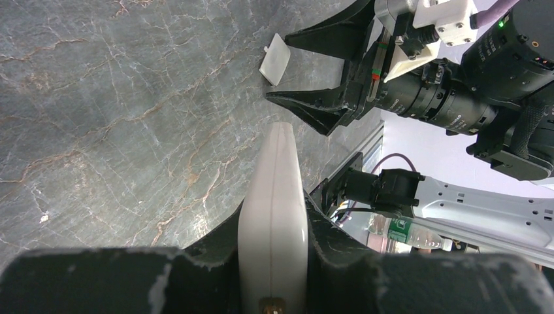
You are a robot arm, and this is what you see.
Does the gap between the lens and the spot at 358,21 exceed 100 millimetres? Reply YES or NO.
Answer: YES.
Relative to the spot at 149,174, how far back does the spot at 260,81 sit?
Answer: ~90 millimetres.
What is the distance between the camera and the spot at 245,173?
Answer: ~310 millimetres.
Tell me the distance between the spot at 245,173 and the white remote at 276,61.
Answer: ~129 millimetres.
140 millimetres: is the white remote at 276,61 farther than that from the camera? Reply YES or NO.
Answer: YES.
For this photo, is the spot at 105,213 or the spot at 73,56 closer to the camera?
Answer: The spot at 73,56.
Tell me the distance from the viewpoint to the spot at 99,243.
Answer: ~190 millimetres.
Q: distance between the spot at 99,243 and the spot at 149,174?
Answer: ~55 millimetres.
